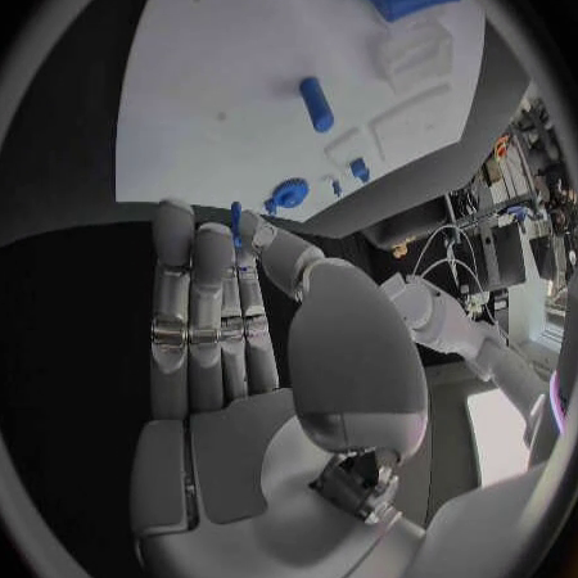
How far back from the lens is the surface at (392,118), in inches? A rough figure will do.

6 in

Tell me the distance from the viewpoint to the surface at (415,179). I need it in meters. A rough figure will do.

0.34 m

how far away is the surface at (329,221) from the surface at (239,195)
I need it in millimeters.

356 mm

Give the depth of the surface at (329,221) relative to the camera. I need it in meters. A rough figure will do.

0.53 m

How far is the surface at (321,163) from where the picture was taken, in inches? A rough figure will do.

9 in

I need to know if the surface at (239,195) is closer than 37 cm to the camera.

yes

